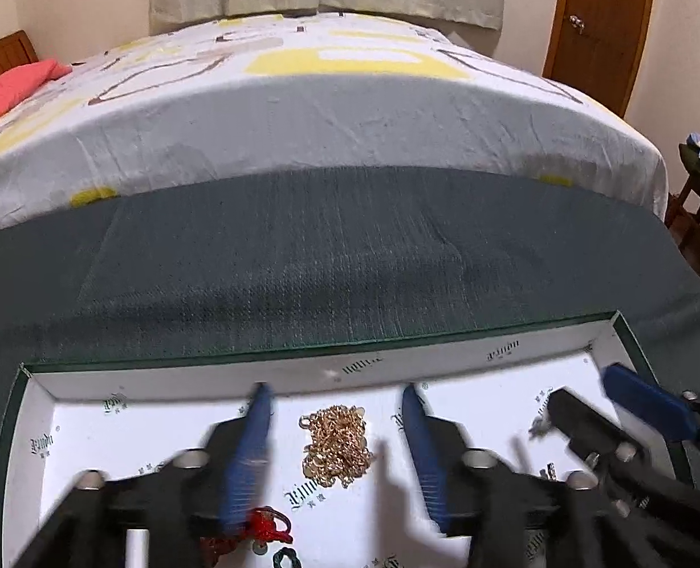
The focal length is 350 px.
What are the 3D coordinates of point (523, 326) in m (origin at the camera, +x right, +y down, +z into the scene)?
(0.084, 0.019, 0.154)

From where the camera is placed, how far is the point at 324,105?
1.051ft

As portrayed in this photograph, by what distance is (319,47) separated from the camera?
45.7 cm

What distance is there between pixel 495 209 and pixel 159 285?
0.293m

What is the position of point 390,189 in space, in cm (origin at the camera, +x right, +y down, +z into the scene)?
(3.7, -8.7, 31.5)

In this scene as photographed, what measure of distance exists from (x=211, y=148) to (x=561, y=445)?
0.383 m

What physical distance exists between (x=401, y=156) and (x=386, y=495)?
1.048 ft

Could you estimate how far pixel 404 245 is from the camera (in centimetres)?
26.1

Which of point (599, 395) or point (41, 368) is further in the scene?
point (599, 395)

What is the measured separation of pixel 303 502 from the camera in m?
0.124

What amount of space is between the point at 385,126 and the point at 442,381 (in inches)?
10.67

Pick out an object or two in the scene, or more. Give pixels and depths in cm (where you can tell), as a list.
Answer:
- gold chain [337, 445]
- tray [451, 363]: 16.0 cm

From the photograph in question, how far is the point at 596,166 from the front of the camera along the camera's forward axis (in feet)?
1.227

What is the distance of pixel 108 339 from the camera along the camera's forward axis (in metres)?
0.177

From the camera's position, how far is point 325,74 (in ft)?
1.018

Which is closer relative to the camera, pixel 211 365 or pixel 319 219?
pixel 211 365

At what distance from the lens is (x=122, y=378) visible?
13.4 cm

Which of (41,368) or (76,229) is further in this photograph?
(76,229)
